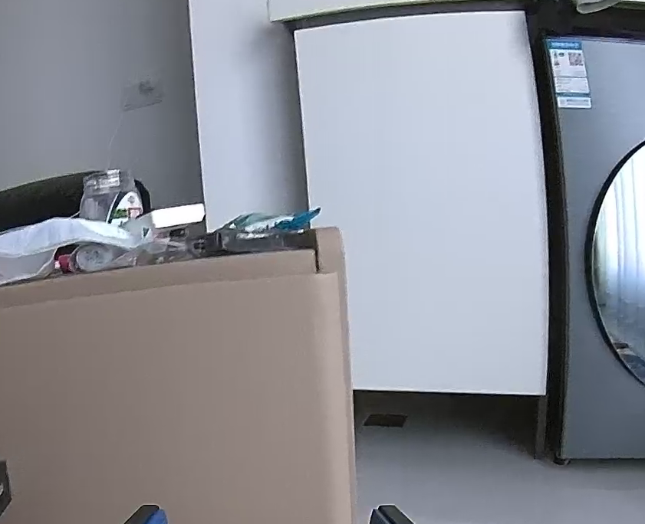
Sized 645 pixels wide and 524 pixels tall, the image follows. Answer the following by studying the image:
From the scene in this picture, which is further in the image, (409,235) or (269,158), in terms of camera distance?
(269,158)

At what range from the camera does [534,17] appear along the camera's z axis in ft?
3.042

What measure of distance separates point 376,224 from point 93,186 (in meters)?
0.590

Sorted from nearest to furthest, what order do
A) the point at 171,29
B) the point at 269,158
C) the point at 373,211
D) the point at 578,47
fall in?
the point at 578,47, the point at 373,211, the point at 269,158, the point at 171,29

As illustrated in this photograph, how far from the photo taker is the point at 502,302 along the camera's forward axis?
3.330 ft

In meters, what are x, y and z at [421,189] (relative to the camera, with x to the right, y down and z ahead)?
(0.182, -0.137, 1.045)

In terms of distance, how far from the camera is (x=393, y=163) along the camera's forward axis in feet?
3.460

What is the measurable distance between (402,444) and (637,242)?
2.052ft

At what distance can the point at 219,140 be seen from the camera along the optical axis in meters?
1.249

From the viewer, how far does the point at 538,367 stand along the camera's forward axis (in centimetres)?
99.8

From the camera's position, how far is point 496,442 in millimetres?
1108

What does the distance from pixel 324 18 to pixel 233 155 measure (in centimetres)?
36.5

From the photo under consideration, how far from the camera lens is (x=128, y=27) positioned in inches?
70.73

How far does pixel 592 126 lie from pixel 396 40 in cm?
38.7

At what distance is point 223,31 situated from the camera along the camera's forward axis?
4.034 ft

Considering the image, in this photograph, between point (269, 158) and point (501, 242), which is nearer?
point (501, 242)

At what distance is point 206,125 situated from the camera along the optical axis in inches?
49.39

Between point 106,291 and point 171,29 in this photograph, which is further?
point 171,29

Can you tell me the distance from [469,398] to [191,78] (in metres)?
1.278

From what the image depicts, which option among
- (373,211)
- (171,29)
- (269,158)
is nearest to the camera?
(373,211)

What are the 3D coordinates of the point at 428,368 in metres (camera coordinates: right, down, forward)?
(0.204, 0.199, 1.070)

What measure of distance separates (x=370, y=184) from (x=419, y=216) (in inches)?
4.28

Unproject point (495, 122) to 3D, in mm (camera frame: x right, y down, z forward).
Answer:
(312, -262, 993)
